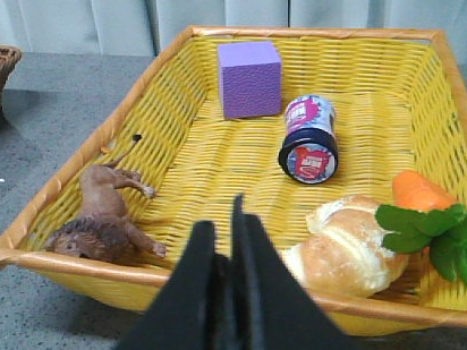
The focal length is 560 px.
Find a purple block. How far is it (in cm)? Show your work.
Pixel: (249, 65)
Opposite edges: (248, 43), (251, 116)
Span in the image = sqrt((251 - 248)^2 + (116 - 43)^2) = 73 px
Actual span: about 7.7 cm
Depth = focal length * actual span / span in the image = 560 * 7.7 / 73 = 59.1 cm
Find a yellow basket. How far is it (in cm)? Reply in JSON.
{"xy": [393, 84], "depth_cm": 60.8}
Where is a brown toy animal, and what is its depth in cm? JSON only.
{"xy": [101, 233], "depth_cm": 35.6}
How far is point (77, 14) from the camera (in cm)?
80.7
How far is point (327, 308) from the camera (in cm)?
28.3
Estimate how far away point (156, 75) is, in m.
0.558
